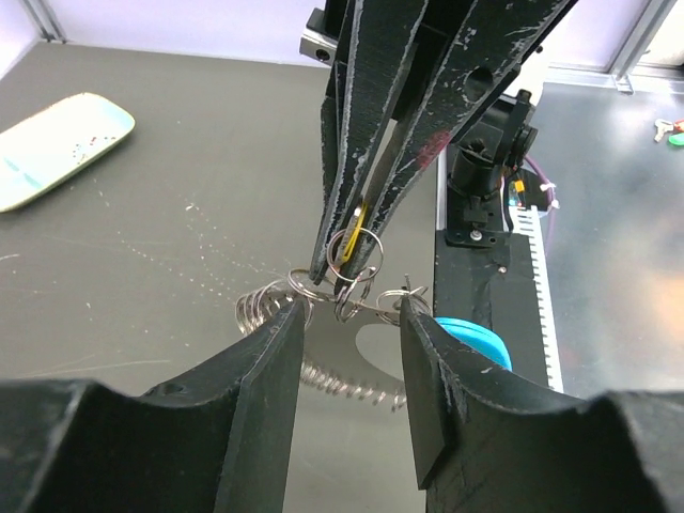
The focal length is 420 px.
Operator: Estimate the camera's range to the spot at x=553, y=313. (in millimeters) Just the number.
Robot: 451
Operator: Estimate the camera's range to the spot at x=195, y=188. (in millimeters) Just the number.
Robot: 546
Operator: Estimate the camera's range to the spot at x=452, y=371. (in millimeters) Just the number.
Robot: 83
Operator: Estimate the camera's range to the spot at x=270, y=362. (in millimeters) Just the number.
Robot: 91
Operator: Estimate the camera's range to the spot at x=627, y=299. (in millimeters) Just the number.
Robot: 462
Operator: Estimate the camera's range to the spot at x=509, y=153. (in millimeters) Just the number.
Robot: 432
